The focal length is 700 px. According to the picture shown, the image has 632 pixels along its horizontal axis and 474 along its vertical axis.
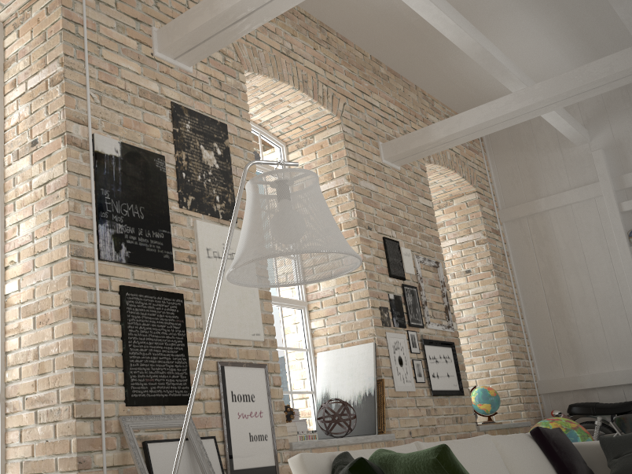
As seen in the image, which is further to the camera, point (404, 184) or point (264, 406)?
point (404, 184)

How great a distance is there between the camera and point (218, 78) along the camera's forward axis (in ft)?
17.3

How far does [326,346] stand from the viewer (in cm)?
647

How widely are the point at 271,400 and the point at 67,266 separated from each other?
71.4 inches

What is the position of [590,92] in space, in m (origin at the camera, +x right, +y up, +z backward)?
(2.33, 1.25, -6.49)

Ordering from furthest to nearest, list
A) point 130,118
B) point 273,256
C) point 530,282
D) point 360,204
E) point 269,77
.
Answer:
point 530,282
point 360,204
point 269,77
point 130,118
point 273,256

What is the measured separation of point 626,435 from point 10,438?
3811 mm

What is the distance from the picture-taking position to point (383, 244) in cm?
680

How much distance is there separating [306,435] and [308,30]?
3779 millimetres

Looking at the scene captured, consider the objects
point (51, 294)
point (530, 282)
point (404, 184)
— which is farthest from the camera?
point (530, 282)

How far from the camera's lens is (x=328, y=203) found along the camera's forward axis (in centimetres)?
669

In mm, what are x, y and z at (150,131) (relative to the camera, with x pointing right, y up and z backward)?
(-1073, 689, -4467)

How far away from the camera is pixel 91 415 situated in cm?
350

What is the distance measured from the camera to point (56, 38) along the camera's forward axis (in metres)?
4.07

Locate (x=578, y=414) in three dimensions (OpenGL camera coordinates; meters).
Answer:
(2.92, -2.00, -8.50)

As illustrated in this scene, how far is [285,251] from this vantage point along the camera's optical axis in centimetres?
212

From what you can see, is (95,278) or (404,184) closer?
(95,278)

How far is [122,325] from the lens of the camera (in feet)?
12.6

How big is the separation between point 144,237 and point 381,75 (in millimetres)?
4495

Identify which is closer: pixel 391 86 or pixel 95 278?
pixel 95 278

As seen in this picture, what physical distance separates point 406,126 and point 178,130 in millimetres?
3884

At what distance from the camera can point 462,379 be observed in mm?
7446

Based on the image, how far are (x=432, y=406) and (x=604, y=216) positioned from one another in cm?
388
